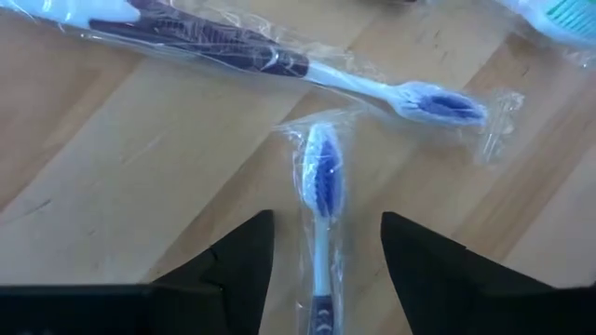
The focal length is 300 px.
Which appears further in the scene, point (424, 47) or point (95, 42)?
point (424, 47)

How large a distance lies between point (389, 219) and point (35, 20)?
4.49 inches

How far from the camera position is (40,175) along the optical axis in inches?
3.34

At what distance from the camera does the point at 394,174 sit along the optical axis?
116mm

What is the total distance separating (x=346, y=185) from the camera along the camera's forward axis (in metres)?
0.111

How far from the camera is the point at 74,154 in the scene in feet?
0.283

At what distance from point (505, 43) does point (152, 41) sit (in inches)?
5.07

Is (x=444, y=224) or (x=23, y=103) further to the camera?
(x=444, y=224)

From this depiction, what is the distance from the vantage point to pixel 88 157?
0.087 meters

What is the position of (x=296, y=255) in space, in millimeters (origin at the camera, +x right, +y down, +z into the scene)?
(-1, 31, 110)

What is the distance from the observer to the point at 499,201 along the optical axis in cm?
13.3

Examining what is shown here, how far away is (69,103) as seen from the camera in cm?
8.4

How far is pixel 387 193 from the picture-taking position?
116 mm

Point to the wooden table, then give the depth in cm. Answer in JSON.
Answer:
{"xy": [113, 186], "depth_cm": 9.0}

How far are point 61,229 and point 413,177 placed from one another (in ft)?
0.394

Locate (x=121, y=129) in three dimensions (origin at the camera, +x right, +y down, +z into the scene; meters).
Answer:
(-0.053, -0.012, 0.088)

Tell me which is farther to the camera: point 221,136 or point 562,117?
point 562,117

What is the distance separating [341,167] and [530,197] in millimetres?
97
